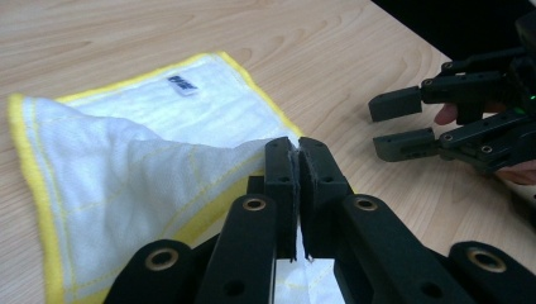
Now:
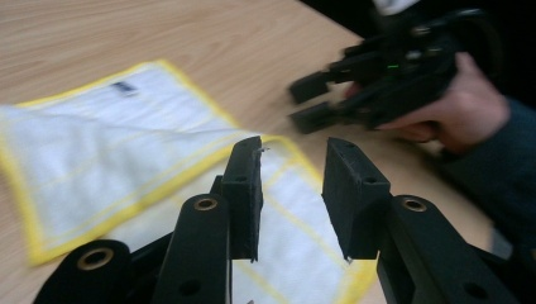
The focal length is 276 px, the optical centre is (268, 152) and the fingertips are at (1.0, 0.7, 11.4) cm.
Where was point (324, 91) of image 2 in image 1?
[414, 112]
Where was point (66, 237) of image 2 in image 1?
[96, 284]
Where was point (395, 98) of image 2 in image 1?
[531, 140]
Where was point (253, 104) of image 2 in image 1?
[323, 117]
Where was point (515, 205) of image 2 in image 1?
out of view
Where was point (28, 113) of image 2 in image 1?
[73, 109]
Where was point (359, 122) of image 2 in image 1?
[467, 160]
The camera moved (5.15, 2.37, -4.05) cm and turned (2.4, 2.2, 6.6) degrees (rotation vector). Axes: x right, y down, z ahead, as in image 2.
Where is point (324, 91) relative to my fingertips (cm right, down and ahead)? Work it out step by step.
In image 1: (414, 112)
Lens distortion: small
With the camera's turn undone = (414, 112) rotated by (-2.4, -2.2, -6.6) degrees = (395, 109)
Parallax in x = 395 - 324 = 71 px
Pixels from centre = 395 - 268 = 127 px
Depth = (focal length * move right - pixels from centre * move ahead) / parallax = (276 * 5.15 - 127 * (-4.05)) / 71 = (1421.4 - (-514.35)) / 71 = 1935.75 / 71 = 27.3 cm
Right of the camera = (x - centre x) * depth / focal length = (324 - 268) * 27.3 / 276 = 5.5 cm
Down from the camera = (y - centre y) * depth / focal length = (91 - 152) * 27.3 / 276 = -6.0 cm
From the fingertips = (right, down, depth) - fingertips = (5.5, -6.0, 27.3) - (1.0, 0.7, 11.4) = (4.5, -6.7, 15.9) cm
Would closing now pinch that exact spot? no
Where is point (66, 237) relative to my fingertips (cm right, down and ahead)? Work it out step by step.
In image 1: (96, 284)
Lens distortion: small
With the camera's turn undone = (96, 284) rotated by (-2.4, -2.2, -6.6) degrees = (95, 323)
Parallax in y = 323 - 237 = 86 px
Pixels from centre = 323 - 152 = 171 px
Depth = (focal length * move down - pixels from centre * move ahead) / parallax = (276 * 2.37 - 171 * (-4.05)) / 86 = (654.12 - (-692.55)) / 86 = 1346.67 / 86 = 15.7 cm
Right of the camera = (x - centre x) * depth / focal length = (66 - 268) * 15.7 / 276 = -11.5 cm
Down from the camera = (y - centre y) * depth / focal length = (237 - 152) * 15.7 / 276 = 4.8 cm
From the fingertips = (right, down, depth) - fingertips = (-11.5, 4.8, 15.7) - (1.0, 0.7, 11.4) = (-12.5, 4.1, 4.3) cm
Would closing now pinch that exact spot? no
